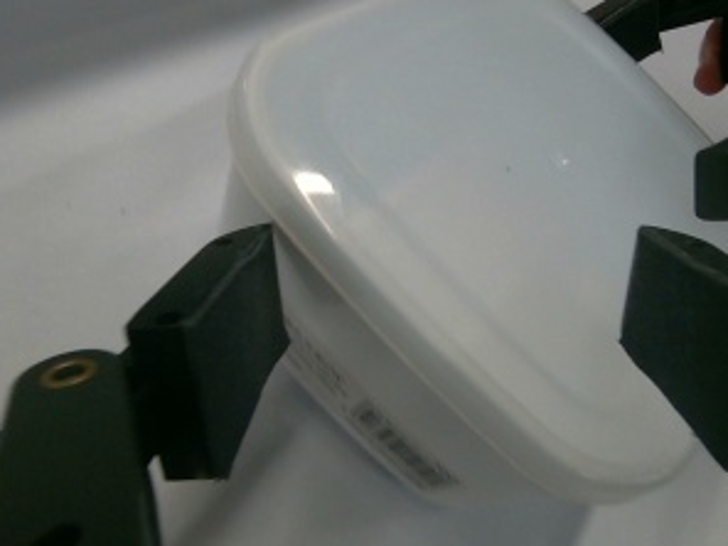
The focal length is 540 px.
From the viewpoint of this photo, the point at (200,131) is 176 mm away.
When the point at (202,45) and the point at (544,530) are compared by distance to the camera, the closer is the point at (544,530).
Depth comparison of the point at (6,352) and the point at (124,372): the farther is the point at (6,352).
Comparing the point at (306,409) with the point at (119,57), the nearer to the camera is the point at (306,409).
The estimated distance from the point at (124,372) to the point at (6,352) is 71 mm.
